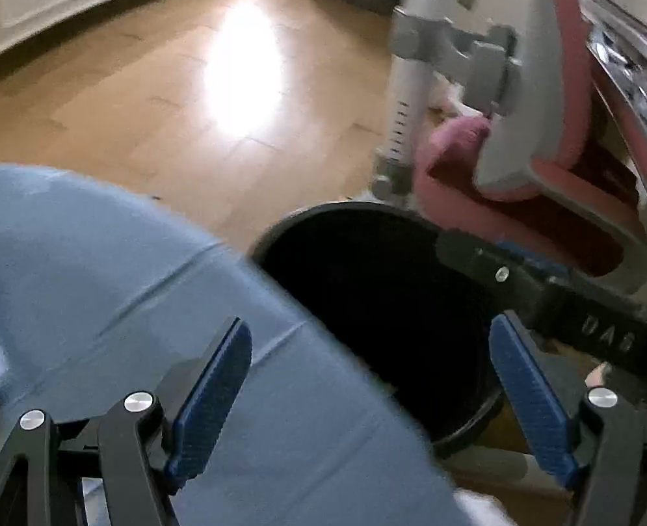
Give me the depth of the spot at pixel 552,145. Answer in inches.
Roughly 15.5 inches.

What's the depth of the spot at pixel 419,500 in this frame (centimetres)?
16.1 centimetres, roughly.

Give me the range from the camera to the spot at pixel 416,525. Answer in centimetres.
It's about 15.3 centimetres away.

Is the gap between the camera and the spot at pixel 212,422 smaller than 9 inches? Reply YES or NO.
YES

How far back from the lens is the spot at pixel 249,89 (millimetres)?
Depth: 1281 millimetres.

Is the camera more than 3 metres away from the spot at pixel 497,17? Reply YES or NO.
NO

